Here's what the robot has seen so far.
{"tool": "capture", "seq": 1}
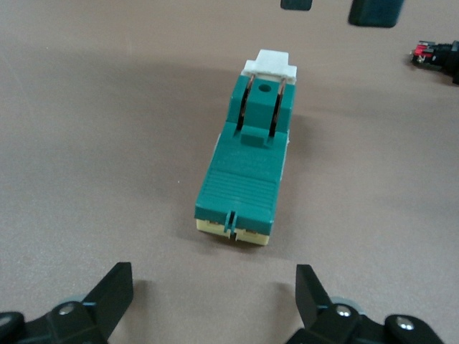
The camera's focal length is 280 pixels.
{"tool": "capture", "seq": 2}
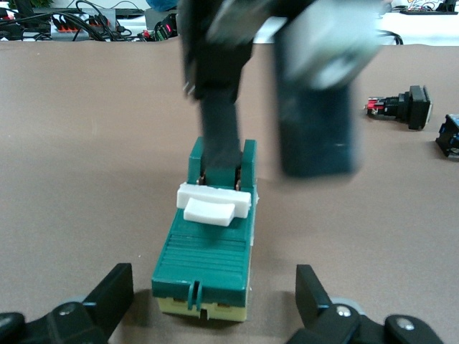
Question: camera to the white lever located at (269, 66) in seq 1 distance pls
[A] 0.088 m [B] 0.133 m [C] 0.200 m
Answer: C

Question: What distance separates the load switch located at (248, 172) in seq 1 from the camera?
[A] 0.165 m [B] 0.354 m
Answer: A

